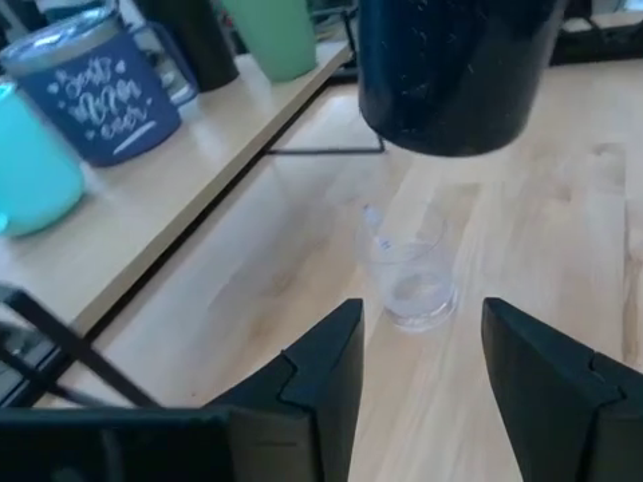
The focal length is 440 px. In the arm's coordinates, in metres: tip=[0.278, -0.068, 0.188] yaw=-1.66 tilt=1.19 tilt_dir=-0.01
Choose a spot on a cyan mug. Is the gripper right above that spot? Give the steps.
Cyan mug: at (16, 173)
Where the gripper would land: below the picture
Offset right in the picture: about -0.282 m
Offset up in the picture: about 0.193 m
Picture right, in the arm's axes = (cos(yaw), sin(yaw)) = (cos(-1.66), sin(-1.66)) = (-0.089, -0.996)
Picture up, in the arm's axes = (-sin(yaw), cos(yaw)) = (0.996, -0.089)
Move = offset right * picture right + offset up * picture up = -0.282 * (-0.089, -0.996) + 0.193 * (0.996, -0.089) = (0.217, 0.264) m
Target = tip + move = (0.278, -0.068) + (0.217, 0.264) = (0.495, 0.196) m
Distance to move = sqrt(0.217^2 + 0.264^2) = 0.342 m
Lined up (within 0.02 m)? 0.342 >= 0.02, so no
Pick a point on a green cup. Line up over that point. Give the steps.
Green cup: at (272, 24)
Where the gripper would land: below the picture
Offset right in the picture: about -0.117 m
Offset up in the picture: about 0.365 m
Picture right, in the arm's axes = (cos(yaw), sin(yaw)) = (cos(-1.66), sin(-1.66)) = (-0.089, -0.996)
Picture up, in the arm's axes = (-sin(yaw), cos(yaw)) = (0.996, -0.089)
Move = offset right * picture right + offset up * picture up = -0.117 * (-0.089, -0.996) + 0.365 * (0.996, -0.089) = (0.374, 0.084) m
Target = tip + move = (0.278, -0.068) + (0.374, 0.084) = (0.652, 0.016) m
Distance to move = sqrt(0.374^2 + 0.084^2) = 0.383 m
Lined up before the move (within 0.02 m)? 0.383 >= 0.02, so no
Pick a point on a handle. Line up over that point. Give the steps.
Handle: at (157, 27)
Where the gripper would land: below the picture
Offset right in the picture: about -0.225 m
Offset up in the picture: about 0.368 m
Picture right, in the arm's axes = (cos(yaw), sin(yaw)) = (cos(-1.66), sin(-1.66)) = (-0.089, -0.996)
Picture up, in the arm's axes = (-sin(yaw), cos(yaw)) = (0.996, -0.089)
Move = offset right * picture right + offset up * picture up = -0.225 * (-0.089, -0.996) + 0.368 * (0.996, -0.089) = (0.387, 0.191) m
Target = tip + move = (0.278, -0.068) + (0.387, 0.191) = (0.665, 0.123) m
Distance to move = sqrt(0.387^2 + 0.191^2) = 0.432 m
Lined up before the move (within 0.02 m)? 0.432 >= 0.02, so no
